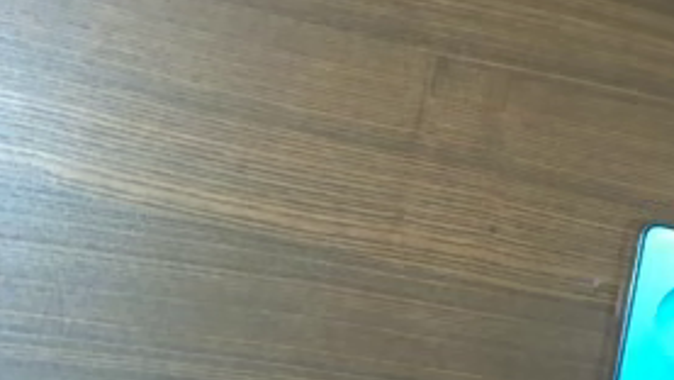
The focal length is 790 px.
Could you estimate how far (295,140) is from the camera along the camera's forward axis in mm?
383

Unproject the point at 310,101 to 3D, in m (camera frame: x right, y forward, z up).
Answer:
(-0.011, 0.385, 0.041)

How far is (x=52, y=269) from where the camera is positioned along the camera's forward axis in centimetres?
37.6

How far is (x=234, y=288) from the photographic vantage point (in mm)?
377

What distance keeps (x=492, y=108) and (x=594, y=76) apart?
5.6 centimetres

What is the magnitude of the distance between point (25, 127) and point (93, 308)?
0.279 feet

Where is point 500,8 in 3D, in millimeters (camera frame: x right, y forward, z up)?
(81, 390, 90)

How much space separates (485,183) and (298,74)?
10.3 centimetres

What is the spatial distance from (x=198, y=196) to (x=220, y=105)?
4.3cm

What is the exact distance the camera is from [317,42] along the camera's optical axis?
1.270ft

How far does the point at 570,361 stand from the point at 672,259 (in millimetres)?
73

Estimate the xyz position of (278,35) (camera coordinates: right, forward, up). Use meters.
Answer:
(-0.025, 0.387, 0.072)

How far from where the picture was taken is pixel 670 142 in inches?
15.22

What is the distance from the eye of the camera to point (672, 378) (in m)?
0.369

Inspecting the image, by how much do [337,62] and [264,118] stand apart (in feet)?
0.143

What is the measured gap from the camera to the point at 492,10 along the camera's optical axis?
39.0 cm

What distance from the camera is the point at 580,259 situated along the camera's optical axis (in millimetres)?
381

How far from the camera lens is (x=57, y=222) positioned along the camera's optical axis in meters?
0.378
